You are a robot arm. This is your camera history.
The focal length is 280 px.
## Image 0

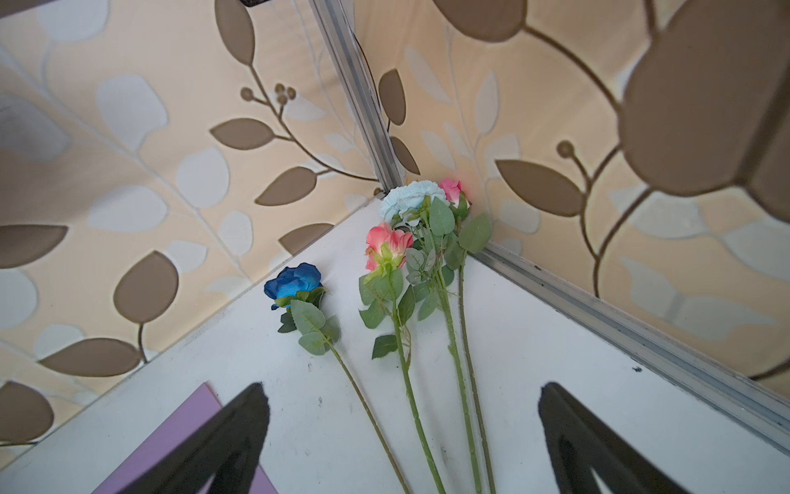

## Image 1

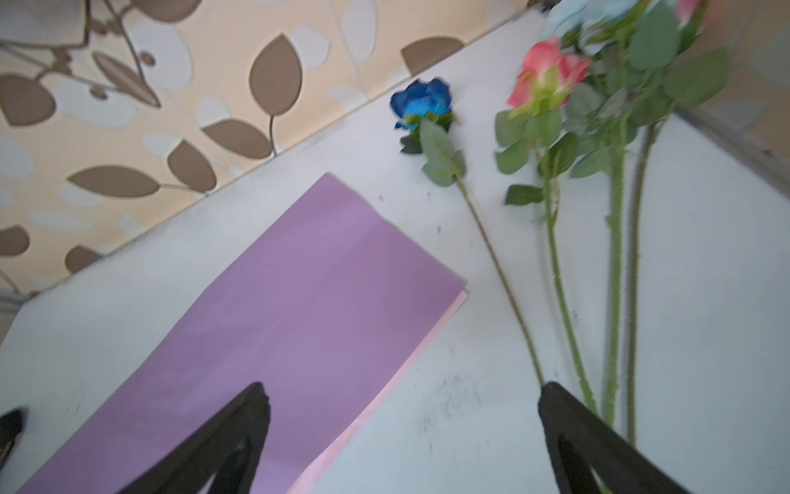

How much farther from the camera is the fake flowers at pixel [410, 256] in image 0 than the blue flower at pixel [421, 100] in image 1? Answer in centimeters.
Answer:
6.8 centimetres
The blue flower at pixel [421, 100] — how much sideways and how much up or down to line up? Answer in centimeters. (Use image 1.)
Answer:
right by 2.4 centimetres; up by 7.9 centimetres
